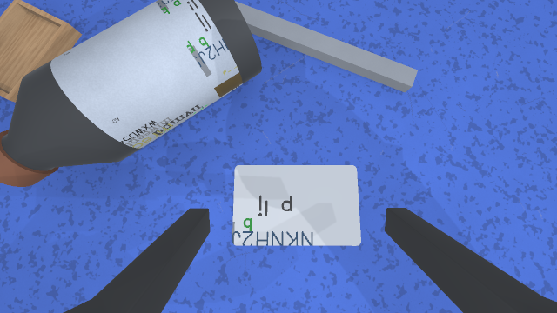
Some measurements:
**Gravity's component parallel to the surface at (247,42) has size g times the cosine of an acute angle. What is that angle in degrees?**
35

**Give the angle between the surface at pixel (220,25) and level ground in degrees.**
31

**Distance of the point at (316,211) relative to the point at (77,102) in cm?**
14

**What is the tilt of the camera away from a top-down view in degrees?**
10

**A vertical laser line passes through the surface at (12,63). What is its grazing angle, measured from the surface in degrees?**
90

